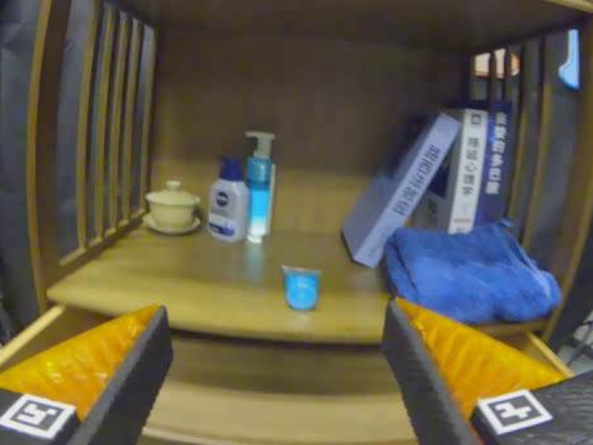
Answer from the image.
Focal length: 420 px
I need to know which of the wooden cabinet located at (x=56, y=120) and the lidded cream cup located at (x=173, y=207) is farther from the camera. The lidded cream cup.
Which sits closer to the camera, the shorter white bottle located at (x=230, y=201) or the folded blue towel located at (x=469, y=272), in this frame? The folded blue towel.
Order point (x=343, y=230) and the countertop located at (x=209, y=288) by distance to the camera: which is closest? The countertop located at (x=209, y=288).
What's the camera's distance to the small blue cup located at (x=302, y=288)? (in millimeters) 443 millimeters.
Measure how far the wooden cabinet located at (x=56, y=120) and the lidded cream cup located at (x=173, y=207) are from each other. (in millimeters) 267 millimeters.
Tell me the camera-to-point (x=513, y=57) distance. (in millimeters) 513 millimeters.
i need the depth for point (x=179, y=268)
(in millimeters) 515 millimeters.
